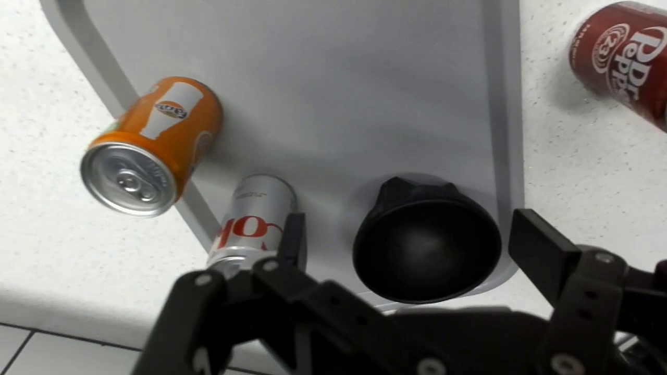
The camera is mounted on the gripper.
What's the as-the-crow-flies distance from point (x=419, y=44) to the tray seen at (x=338, y=103), in centimeters? A rough figure will do. Answer in JSON.
=> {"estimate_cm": 8}
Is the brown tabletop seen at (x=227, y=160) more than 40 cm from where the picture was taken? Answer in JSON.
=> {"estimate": null}
Locate an orange can with one point. Answer in JSON.
=> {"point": [166, 125]}
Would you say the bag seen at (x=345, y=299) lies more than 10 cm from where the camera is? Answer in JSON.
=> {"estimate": null}
